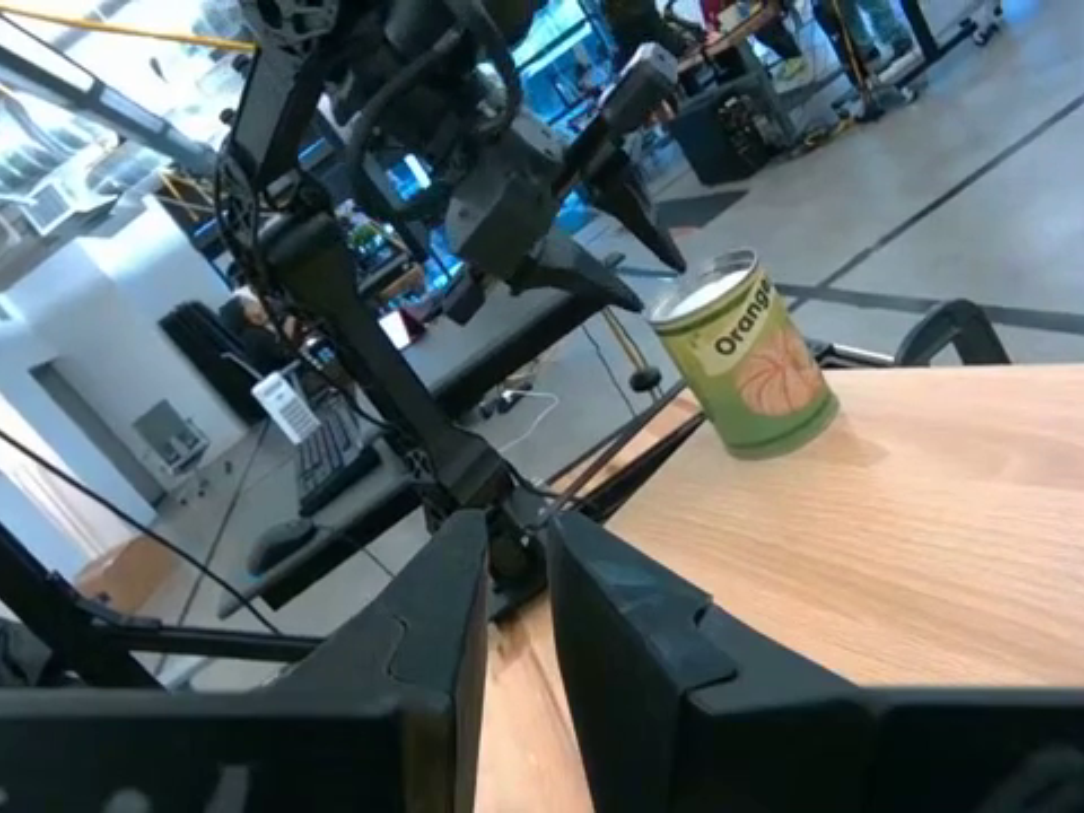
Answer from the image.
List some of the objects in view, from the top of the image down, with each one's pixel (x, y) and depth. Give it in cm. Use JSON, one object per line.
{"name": "green orange can", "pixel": [728, 330], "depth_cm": 40.6}
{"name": "black keyboard", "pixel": [333, 459], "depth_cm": 124.0}
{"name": "black computer mouse", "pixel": [278, 543], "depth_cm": 107.7}

